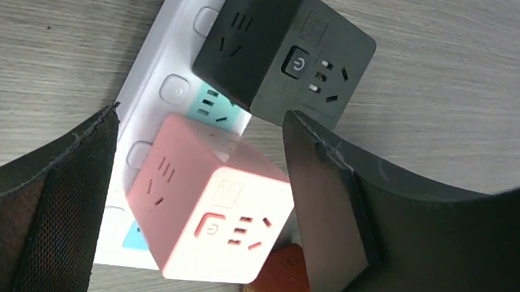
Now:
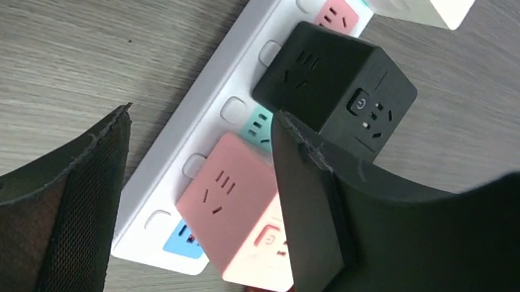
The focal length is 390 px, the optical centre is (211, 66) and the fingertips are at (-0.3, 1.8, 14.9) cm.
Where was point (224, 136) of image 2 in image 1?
[168, 119]
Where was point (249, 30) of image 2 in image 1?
out of view
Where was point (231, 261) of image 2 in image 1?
[170, 255]
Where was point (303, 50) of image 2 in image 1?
[238, 13]
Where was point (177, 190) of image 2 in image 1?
[125, 183]
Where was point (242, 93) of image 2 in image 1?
[182, 70]
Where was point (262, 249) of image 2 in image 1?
[205, 240]
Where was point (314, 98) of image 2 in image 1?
[247, 64]
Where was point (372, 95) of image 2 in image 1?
[314, 52]
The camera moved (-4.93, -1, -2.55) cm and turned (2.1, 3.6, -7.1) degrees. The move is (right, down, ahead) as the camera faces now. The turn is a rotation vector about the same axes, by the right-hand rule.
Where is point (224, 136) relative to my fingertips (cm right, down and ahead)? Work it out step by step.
In image 1: (168, 119)
Lens distortion: small
With the camera's turn undone = (168, 119) rotated by (-2.1, -3.6, 7.1) degrees = (136, 127)
Shift in x = 136 - 224 = -88 px
Pixels from centre = 136 - 211 = -75 px
Depth = (focal length * move right - pixels from centre * move ahead) / shift = (390 * (-4.93) - (-75) * (-2.55)) / (-88) = (-1922.7 - 191.25) / (-88) = -2113.95 / (-88) = 24.0 cm
Right of the camera = (x - centre x) * depth / focal length = (224 - 211) * 24.0 / 390 = 0.8 cm
Down from the camera = (y - centre y) * depth / focal length = (136 - 66) * 24.0 / 390 = 4.3 cm
Offset = (right, down, depth) - fingertips = (0.8, 4.3, 24.0) - (-0.3, 1.8, 14.9) = (1.1, 2.5, 9.1) cm
Would closing now pinch that exact spot? no
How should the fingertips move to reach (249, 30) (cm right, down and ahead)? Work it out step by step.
In image 1: out of view, so can't triangulate
Estimated depth ≈ 23.6 cm
Right of the camera = (x - centre x) * depth / focal length = (249 - 211) * 23.6 / 390 = 2.3 cm
Down from the camera = (y - centre y) * depth / focal length = (30 - 66) * 23.6 / 390 = -2.2 cm
Offset = (right, down, depth) - fingertips = (2.3, -2.2, 23.6) - (-0.3, 1.8, 14.9) = (2.6, -4.0, 8.7) cm
Would closing now pinch that exact spot? no
